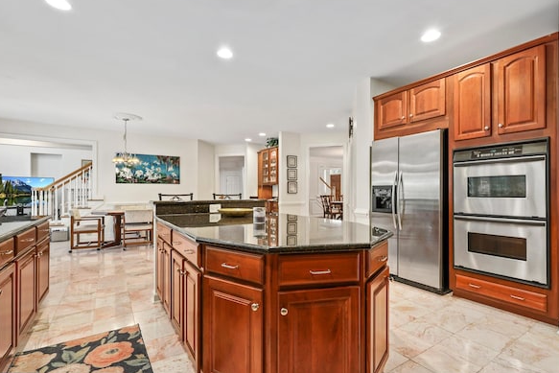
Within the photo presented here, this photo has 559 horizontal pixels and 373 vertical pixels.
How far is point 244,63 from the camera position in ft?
10.6

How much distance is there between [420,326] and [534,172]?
1565 mm

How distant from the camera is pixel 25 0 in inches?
83.1

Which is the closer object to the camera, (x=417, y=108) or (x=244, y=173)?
(x=417, y=108)

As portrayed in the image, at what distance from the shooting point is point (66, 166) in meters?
8.85

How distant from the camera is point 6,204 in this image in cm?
755

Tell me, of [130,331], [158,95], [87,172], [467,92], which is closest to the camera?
[130,331]

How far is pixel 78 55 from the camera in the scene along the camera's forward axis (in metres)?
2.95

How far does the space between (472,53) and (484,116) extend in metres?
0.87

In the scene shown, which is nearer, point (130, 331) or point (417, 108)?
point (130, 331)

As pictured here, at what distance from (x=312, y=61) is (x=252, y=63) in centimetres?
68

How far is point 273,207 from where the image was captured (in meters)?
7.30

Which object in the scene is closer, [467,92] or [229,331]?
[229,331]

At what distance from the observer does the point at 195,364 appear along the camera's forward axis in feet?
5.31

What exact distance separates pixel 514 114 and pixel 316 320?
98.6 inches

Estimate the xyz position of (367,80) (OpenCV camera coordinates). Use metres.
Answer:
(1.16, -1.39, 3.66)

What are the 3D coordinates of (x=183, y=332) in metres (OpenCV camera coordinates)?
(-0.61, 0.93, 1.77)

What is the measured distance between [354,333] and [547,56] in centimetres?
265

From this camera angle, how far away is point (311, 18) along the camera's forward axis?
2.36 meters

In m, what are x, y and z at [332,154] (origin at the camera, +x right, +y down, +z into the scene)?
(1.73, -1.03, 9.08)

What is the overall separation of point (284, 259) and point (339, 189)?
8444mm

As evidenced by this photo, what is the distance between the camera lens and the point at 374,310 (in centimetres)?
135

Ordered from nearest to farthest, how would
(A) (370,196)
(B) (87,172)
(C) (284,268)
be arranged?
1. (C) (284,268)
2. (A) (370,196)
3. (B) (87,172)
